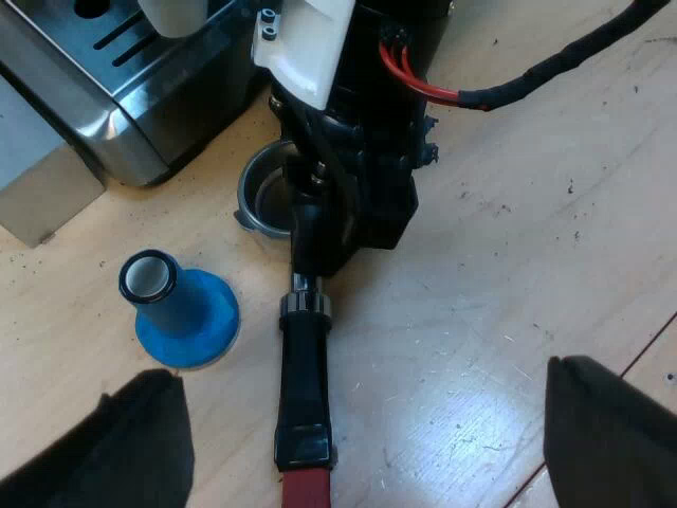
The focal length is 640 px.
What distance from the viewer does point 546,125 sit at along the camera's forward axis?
0.37 metres

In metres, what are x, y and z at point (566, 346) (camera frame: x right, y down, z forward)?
(0.109, 0.038, 0.320)

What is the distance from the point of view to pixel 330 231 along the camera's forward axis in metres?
0.28

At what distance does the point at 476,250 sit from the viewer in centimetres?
34.0

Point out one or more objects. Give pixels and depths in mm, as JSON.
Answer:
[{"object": "blue tamper", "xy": [180, 318], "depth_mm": 288}, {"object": "holder", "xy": [305, 361], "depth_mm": 295}, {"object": "worktop", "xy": [508, 318], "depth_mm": 326}, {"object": "coffee machine", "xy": [138, 95], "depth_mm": 316}]

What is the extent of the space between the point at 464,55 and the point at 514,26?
0.04 m

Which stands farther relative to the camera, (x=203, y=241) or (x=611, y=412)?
(x=203, y=241)

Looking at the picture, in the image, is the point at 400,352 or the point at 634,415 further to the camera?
the point at 400,352

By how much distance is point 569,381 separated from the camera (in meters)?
0.11

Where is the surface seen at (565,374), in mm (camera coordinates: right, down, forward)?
(36, 17, 108)

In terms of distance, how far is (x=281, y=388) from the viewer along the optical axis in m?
0.29

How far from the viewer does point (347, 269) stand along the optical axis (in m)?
0.34

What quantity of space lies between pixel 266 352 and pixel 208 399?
0.116 ft

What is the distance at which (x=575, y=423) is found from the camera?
0.10 meters

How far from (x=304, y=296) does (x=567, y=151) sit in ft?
0.56

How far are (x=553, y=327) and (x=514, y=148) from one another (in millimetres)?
104

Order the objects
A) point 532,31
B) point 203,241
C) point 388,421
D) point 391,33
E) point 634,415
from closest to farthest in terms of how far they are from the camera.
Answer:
1. point 634,415
2. point 391,33
3. point 388,421
4. point 203,241
5. point 532,31

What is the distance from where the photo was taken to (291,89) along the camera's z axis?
0.780 ft
